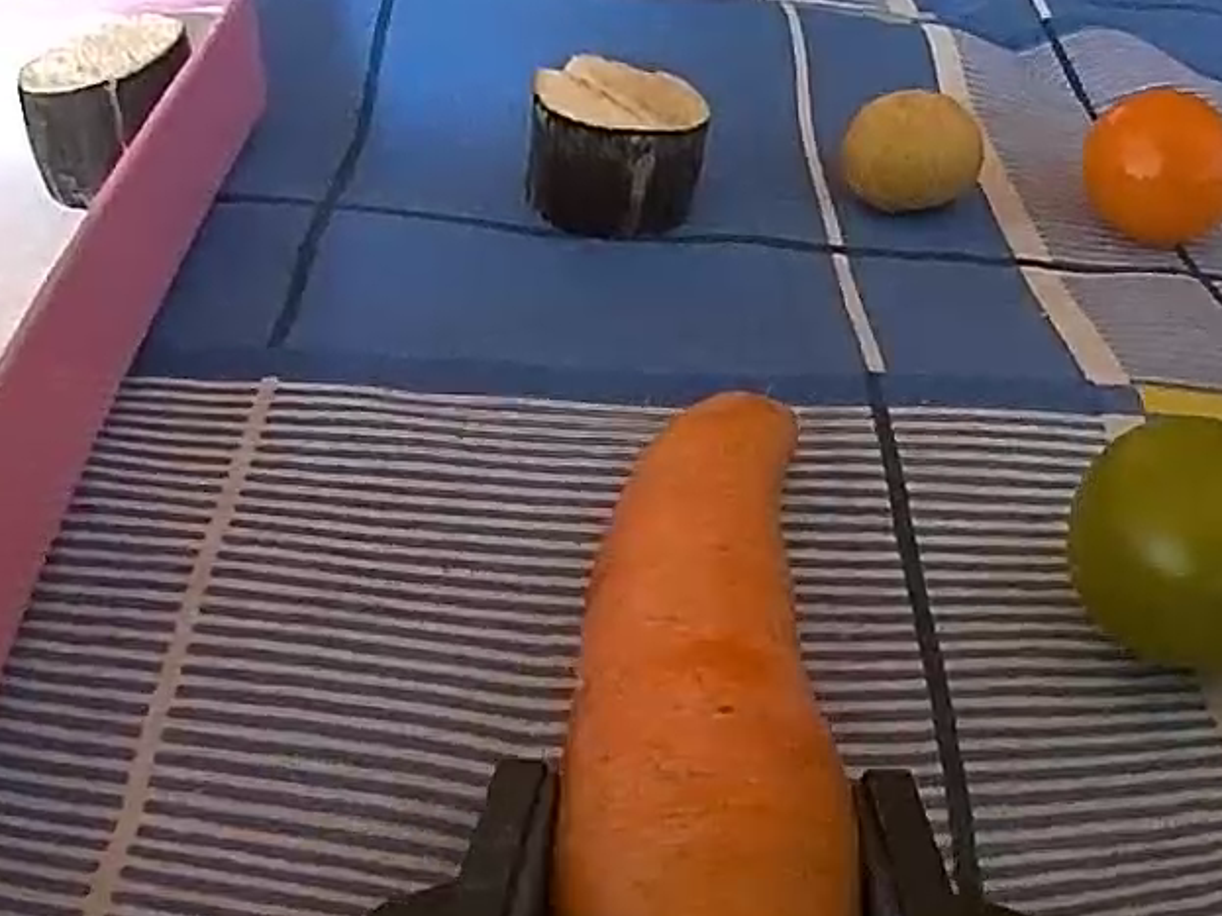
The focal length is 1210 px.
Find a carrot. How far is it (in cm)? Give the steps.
Pixel: (709, 732)
Edges: (555, 831), (856, 812)
Span in pixels = sqrt((856 - 555)^2 + (831 - 812)^2) = 302 px
Actual span: about 2.7 cm
Depth = focal length * actual span / span in pixels = 1210 * 2.7 / 302 = 10.8 cm
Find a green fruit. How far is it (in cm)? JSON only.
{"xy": [1193, 546], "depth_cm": 13.6}
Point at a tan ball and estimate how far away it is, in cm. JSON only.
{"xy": [909, 148], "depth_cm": 22.7}
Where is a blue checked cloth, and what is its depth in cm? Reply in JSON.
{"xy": [356, 614], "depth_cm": 14.4}
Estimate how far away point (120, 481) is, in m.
0.155
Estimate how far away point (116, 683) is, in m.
0.130
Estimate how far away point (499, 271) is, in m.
0.204
